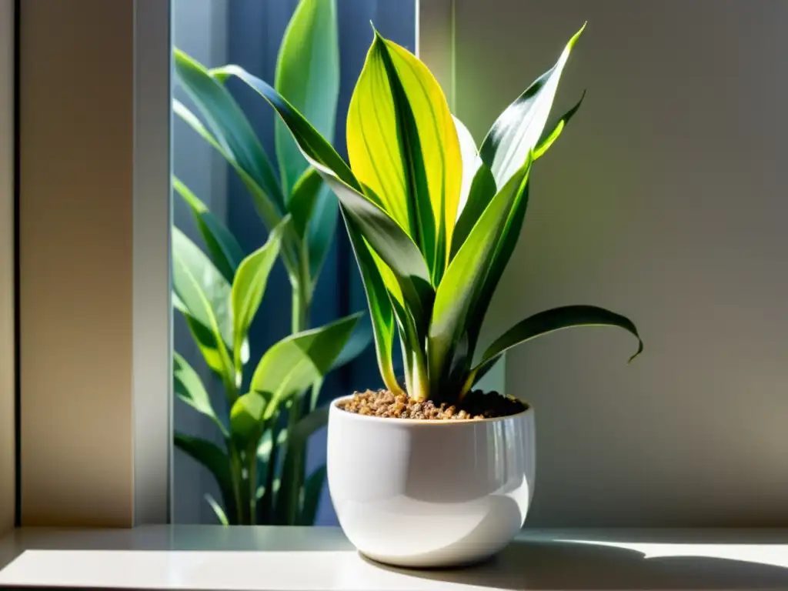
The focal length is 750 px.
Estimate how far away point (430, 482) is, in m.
0.569
